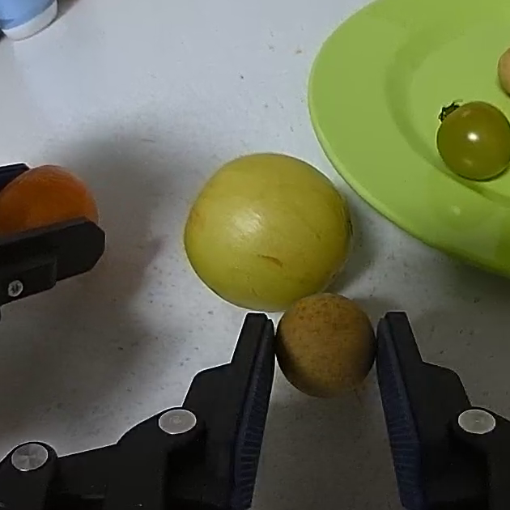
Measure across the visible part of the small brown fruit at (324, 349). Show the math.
Actual size ≈ 2.6 cm
Endpoints: (320, 396), (330, 292)
Size in pixels = √((330 − 320)² + (396 − 292)²) = 104 px
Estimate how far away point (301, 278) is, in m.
0.14
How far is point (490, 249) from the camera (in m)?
0.15
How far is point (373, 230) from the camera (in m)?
0.18
